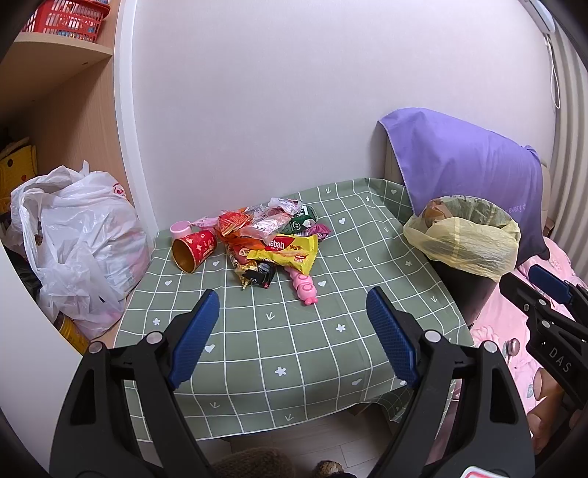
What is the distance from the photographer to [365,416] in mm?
743

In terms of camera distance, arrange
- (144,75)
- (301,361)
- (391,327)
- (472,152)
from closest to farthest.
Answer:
(391,327) < (301,361) < (144,75) < (472,152)

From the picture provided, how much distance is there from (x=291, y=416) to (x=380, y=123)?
25.59 inches

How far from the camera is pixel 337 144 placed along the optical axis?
515 mm

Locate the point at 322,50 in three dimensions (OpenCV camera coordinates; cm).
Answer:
(7.2, -42.1, 38.3)

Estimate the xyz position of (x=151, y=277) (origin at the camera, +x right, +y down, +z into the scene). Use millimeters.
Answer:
(-288, 85, 397)

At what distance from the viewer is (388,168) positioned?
21.25 inches

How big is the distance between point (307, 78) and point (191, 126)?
0.281 metres

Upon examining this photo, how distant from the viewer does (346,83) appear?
436 millimetres

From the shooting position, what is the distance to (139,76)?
0.322 meters

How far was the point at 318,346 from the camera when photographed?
0.290 metres

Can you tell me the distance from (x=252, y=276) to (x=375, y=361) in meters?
0.237

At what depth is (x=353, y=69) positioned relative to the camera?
417 mm

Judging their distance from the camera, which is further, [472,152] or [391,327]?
[472,152]

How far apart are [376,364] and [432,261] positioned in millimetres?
247

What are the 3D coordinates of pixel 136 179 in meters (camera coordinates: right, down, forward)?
(-0.353, -0.128, 0.417)

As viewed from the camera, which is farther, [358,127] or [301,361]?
[358,127]

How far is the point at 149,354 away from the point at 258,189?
50.4 cm

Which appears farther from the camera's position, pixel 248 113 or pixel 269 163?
pixel 269 163

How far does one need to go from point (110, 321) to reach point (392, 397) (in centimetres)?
67.6

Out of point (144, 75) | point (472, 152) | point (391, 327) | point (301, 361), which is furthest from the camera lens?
point (472, 152)

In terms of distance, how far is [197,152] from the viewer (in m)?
0.460

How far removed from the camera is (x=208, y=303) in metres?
0.100
